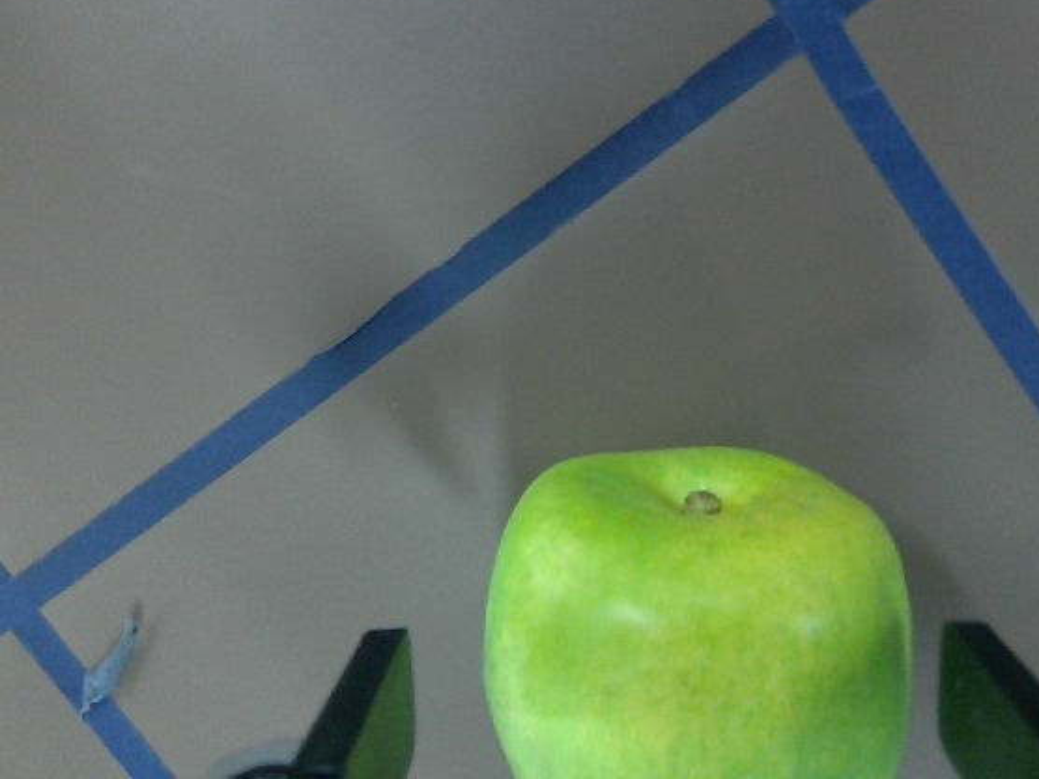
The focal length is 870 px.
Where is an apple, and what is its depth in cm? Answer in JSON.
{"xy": [699, 606], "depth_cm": 13.4}
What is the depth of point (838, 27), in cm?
18.6
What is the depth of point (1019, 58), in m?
0.186
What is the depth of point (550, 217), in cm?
19.5
